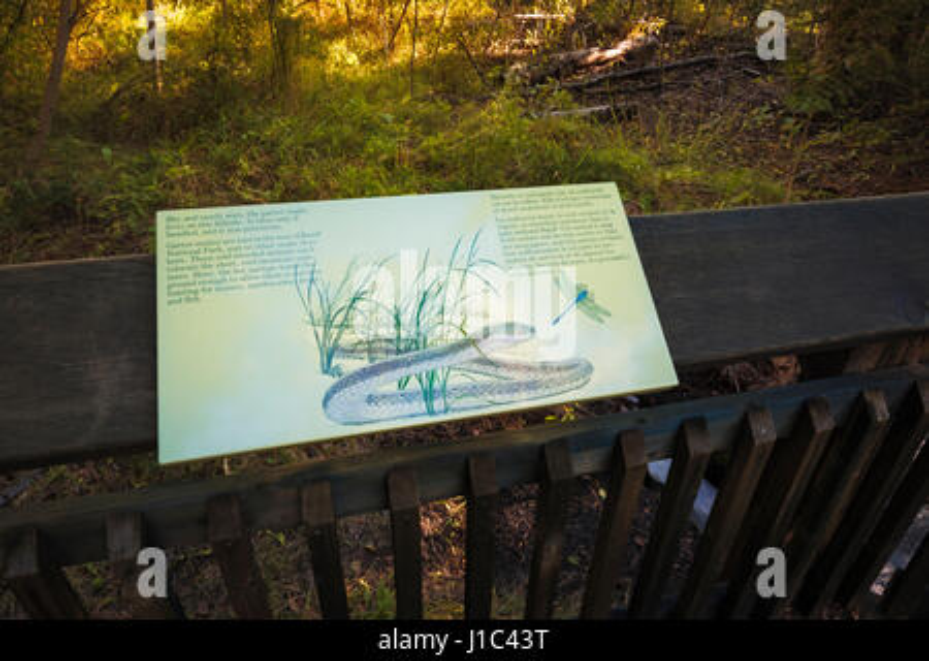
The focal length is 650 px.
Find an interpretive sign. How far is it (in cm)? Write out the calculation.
Position in the image: (397, 312)
Edge pixels: (162, 337), (649, 292)
Size in pixels = √((649 - 162)² + (337 - 292)²) = 489 px
Real size ≈ 60.0 cm
Distance = focal length × real size / size in pixels = 650 × 60.0 / 489 = 79.8 cm
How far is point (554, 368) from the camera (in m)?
0.797
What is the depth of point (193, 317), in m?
0.739
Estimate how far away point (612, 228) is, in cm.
89.5
